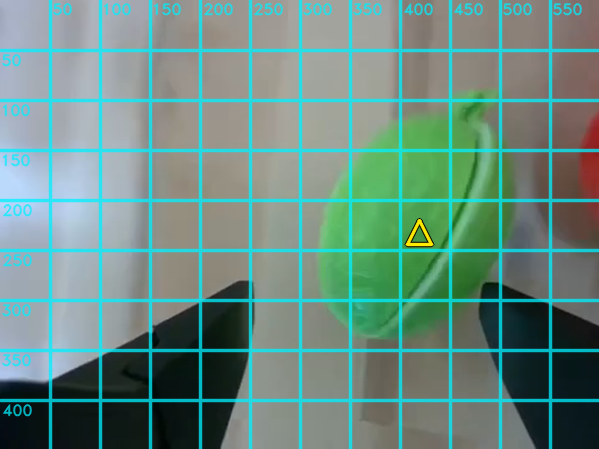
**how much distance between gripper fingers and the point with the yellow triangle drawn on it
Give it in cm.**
2.4 cm

